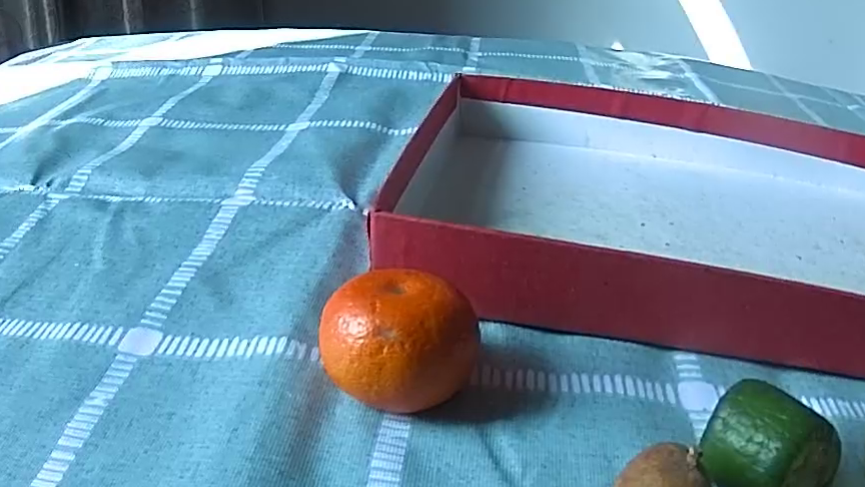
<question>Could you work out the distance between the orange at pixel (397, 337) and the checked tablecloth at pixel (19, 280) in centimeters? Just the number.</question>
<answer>16.7</answer>
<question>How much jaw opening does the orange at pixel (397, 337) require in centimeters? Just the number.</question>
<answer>4.4</answer>
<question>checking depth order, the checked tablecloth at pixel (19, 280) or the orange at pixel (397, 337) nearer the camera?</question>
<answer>orange</answer>
